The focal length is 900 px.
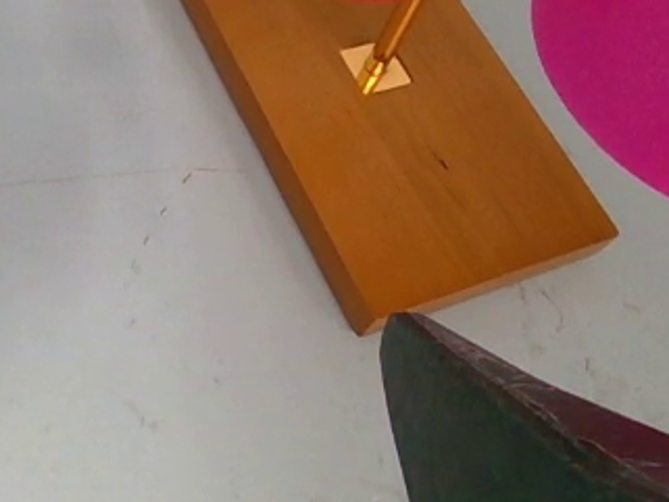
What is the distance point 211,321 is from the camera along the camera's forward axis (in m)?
0.340

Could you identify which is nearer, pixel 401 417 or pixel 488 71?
pixel 401 417

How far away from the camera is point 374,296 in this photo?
34.6cm

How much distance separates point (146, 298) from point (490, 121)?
0.168 metres

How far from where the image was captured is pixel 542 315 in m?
0.391

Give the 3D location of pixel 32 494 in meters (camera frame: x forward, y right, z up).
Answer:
(0.289, -0.101, -0.082)

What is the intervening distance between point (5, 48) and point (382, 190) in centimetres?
17.0

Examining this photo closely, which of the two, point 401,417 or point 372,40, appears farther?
point 372,40

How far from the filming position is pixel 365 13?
0.412 metres

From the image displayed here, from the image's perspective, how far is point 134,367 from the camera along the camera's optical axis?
1.054ft

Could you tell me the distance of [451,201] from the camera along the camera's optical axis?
0.378 meters

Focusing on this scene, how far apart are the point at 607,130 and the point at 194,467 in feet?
0.604

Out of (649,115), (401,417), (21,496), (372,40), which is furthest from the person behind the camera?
(372,40)

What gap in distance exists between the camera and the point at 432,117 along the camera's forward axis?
0.395 m

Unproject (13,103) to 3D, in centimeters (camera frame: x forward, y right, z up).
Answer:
(35.5, -13.3, 6.2)

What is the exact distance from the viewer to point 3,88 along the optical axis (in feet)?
1.169

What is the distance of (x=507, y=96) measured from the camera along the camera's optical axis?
41.3 cm

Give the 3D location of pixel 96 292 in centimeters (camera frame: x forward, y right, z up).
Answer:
(32.9, -9.0, -1.6)

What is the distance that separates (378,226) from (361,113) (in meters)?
0.053

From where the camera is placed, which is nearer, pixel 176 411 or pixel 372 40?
pixel 176 411

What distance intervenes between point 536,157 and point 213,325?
0.516ft

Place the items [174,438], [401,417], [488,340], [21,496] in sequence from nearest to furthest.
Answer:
[401,417]
[21,496]
[174,438]
[488,340]

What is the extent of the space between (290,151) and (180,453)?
12.8cm
